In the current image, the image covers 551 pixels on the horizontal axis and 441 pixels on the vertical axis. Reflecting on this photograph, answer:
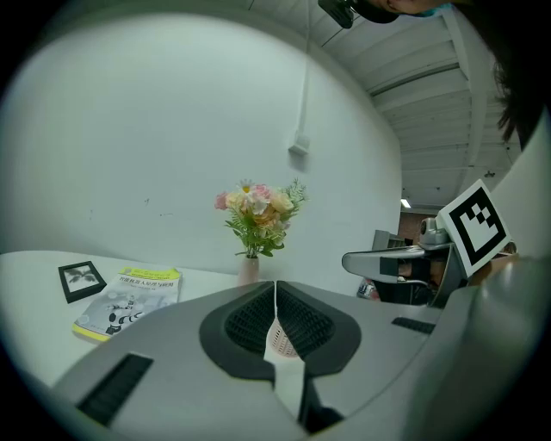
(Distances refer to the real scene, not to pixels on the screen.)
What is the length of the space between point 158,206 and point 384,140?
204.3 centimetres

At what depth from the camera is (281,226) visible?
0.254 m

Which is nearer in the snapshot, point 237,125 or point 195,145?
point 195,145

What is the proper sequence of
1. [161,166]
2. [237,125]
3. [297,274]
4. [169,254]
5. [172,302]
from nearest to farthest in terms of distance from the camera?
1. [172,302]
2. [161,166]
3. [169,254]
4. [237,125]
5. [297,274]

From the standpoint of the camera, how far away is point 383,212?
44.52 inches

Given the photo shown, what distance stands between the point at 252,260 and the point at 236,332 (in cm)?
28.3

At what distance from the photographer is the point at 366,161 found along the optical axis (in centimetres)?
88.8

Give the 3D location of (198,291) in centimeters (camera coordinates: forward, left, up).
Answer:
(31.9, 22.3, -20.9)

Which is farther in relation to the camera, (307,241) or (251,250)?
(307,241)

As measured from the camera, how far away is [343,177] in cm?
75.0

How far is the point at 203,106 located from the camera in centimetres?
37.0

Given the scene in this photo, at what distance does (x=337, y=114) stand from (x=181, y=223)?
1086 mm

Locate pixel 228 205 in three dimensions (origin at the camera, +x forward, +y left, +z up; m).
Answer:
(0.235, 0.087, 0.027)

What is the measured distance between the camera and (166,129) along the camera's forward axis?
32.8 centimetres

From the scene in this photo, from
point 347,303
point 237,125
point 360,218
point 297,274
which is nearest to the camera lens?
point 347,303

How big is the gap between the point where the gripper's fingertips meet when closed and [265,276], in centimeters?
49.8

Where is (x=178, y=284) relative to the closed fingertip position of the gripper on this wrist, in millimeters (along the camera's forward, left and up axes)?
(185, 280, -130)

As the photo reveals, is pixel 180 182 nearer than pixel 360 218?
Yes

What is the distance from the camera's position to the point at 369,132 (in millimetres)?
926

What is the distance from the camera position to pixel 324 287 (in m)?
0.765

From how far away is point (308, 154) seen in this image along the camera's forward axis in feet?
1.992

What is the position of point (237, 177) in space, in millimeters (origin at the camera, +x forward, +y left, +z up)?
(469, 144, 163)

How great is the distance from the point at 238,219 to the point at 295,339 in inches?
7.75

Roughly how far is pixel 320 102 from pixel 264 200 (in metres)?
0.863

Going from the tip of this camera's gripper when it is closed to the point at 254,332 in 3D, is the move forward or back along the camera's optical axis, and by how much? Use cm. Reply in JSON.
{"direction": "back", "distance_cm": 3.6}

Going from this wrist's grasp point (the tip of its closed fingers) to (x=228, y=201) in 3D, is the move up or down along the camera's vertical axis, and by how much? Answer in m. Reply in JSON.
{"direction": "up", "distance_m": 0.089}

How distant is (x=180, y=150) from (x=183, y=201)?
0.183 m
